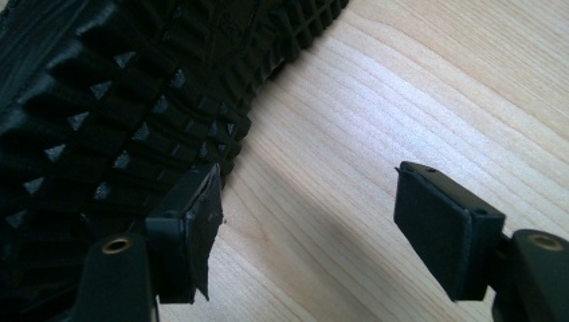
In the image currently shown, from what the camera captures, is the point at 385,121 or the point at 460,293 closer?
the point at 460,293

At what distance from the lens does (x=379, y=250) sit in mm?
134

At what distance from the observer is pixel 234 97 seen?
11.8 cm

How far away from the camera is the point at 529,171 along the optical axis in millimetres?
136

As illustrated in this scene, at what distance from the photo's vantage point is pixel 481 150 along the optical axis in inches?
5.48

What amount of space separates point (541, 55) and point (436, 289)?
128 millimetres

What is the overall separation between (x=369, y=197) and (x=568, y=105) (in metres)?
0.11

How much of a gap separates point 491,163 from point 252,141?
0.12 metres

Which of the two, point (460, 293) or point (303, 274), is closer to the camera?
point (460, 293)

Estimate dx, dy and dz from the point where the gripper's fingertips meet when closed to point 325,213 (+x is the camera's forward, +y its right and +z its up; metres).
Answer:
(0.026, 0.011, -0.019)

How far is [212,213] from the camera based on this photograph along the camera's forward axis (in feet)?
0.27

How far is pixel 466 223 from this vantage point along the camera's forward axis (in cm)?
6.5

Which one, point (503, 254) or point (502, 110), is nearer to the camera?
point (503, 254)

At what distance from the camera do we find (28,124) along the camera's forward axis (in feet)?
0.21

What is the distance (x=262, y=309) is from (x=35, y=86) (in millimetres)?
117

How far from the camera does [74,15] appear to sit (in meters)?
0.07

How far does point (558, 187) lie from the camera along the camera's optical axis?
5.26 inches

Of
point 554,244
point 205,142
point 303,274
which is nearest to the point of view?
point 554,244

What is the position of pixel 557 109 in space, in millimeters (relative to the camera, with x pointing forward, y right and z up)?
(141, 133, 25)

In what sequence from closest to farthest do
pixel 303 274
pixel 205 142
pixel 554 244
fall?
pixel 554 244, pixel 205 142, pixel 303 274

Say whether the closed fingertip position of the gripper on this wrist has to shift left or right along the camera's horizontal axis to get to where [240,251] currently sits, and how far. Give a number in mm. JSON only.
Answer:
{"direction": "left", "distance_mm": 29}

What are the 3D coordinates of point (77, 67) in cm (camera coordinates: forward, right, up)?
(6.6, -4.7, 2.1)

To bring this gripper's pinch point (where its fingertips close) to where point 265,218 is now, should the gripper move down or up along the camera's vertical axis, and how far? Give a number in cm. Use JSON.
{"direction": "down", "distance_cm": 2.1}

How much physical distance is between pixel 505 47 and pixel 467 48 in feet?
0.06

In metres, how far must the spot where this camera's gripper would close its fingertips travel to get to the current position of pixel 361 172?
0.04

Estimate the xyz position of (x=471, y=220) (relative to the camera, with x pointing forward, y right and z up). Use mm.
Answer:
(64, 42, -13)

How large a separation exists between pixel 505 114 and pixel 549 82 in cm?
2.8
